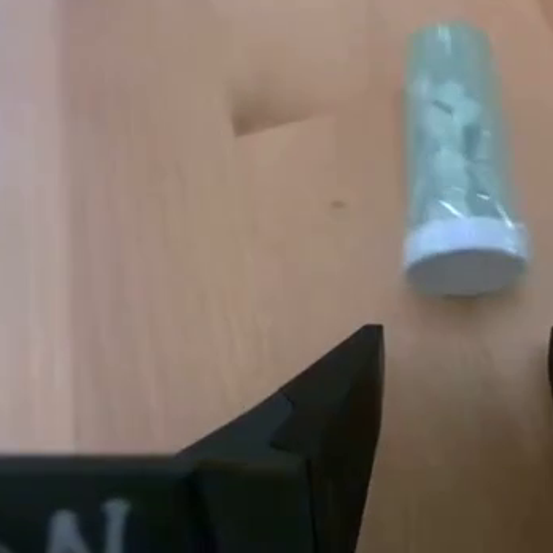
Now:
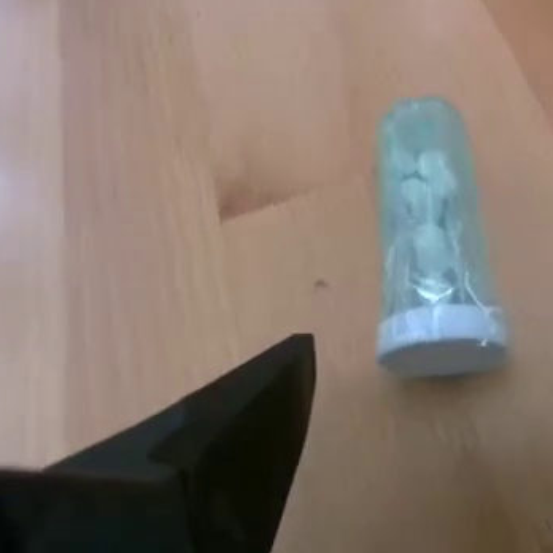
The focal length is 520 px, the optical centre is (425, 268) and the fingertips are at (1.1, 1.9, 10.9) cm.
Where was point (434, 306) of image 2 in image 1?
[462, 219]
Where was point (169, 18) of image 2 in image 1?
out of view
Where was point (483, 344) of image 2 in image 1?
[509, 252]
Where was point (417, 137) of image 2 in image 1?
[443, 65]
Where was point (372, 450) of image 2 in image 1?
[390, 364]
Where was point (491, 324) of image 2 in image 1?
[515, 237]
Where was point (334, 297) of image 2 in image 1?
[352, 217]
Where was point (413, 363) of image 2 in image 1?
[440, 272]
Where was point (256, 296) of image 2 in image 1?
[273, 213]
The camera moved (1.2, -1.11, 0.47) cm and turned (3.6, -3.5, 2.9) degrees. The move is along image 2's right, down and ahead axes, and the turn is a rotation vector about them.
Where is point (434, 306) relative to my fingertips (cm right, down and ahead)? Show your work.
In image 1: (462, 219)
Lens distortion: small
Corrected for the turn = (462, 219) rotated by (-3.6, 3.5, -2.9) degrees = (492, 249)
Disparity in x = 492 - 434 = 58 px
Pixels from centre = 492 - 425 = 67 px
Depth = (focal length · move right - pixels from centre · move ahead) / disparity = (520 · 1.2 - 67 · 0.47) / 58 = (624 - 31.49) / 58 = 592.51 / 58 = 10.2 cm
Right of the camera = (x - centre x) · depth / focal length = (434 - 425) · 10.2 / 520 = 0.2 cm
Down from the camera = (y - centre y) · depth / focal length = (306 - 268) · 10.2 / 520 = 0.7 cm
Offset = (right, down, depth) - fingertips = (0.2, 0.7, 10.2) - (1.1, 1.9, 10.9) = (-0.9, -1.2, -0.7) cm
Would closing now pinch that exact spot? maybe
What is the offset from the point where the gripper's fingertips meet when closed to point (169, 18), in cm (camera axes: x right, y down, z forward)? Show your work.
In image 1: out of view, so can't triangulate
Estimated depth ≈ 18.4 cm
Right of the camera ≈ -9.2 cm
Down from the camera ≈ -9.0 cm
Offset = (right, down, depth) - fingertips = (-9.2, -9.0, 18.4) - (1.1, 1.9, 10.9) = (-10.3, -10.9, 7.5) cm
Would closing now pinch that exact spot? no
